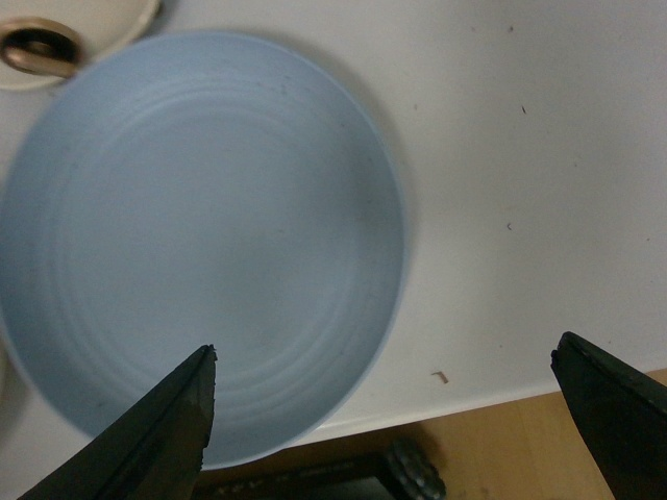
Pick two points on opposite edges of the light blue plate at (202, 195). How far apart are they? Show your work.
Physical size ≈ 22.2 cm
Opposite edges: (6, 190), (397, 298)
Size in the image = sqrt((397 - 6)^2 + (298 - 190)^2) = 406 px
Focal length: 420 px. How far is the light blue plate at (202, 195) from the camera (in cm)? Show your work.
Distance from the camera = focal length * physical size / size in the image = 420 * 22.2 / 406 = 23.0 cm
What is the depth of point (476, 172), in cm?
22.9
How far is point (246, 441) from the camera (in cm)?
21.3
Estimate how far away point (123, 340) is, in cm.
23.9
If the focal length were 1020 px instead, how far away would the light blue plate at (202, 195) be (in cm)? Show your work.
Distance from the camera = focal length * physical size / size in the image = 1020 * 22.2 / 406 = 55.8 cm
